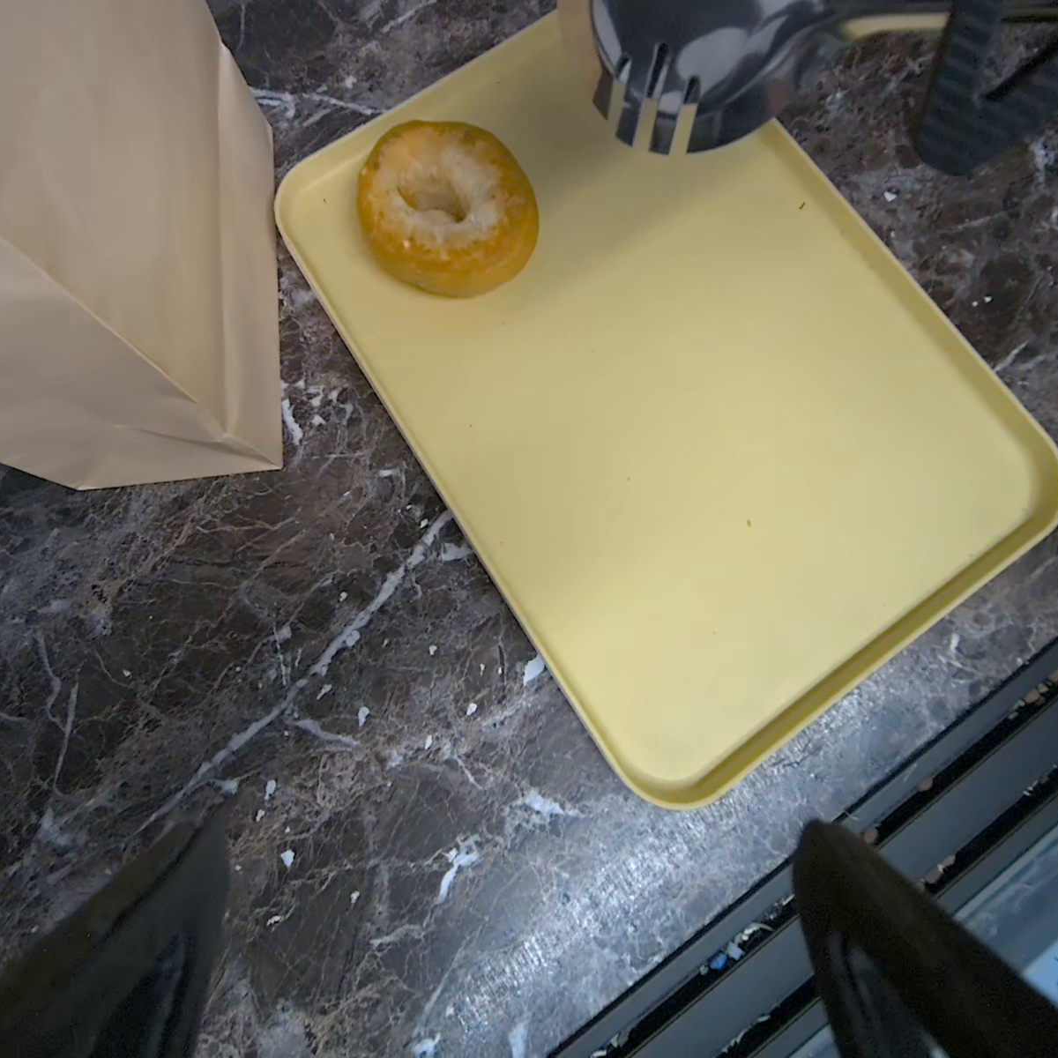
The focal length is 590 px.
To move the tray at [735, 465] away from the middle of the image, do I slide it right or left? Right.
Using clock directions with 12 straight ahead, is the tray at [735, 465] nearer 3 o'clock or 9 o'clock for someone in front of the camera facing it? 9 o'clock.
